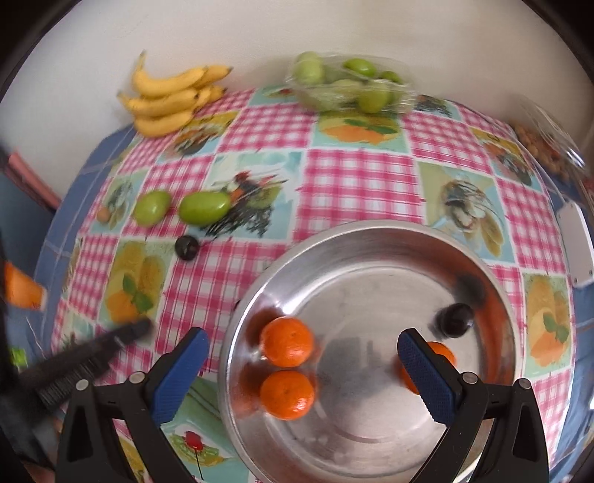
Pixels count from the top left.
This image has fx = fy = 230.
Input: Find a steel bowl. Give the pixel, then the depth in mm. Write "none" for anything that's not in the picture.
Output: [494, 282], 133 mm
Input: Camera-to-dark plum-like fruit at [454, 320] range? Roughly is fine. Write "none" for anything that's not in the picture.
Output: The picture puts the dark plum-like fruit at [454, 320] at a depth of 142 mm.
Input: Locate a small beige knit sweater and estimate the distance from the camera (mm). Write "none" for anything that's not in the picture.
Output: none
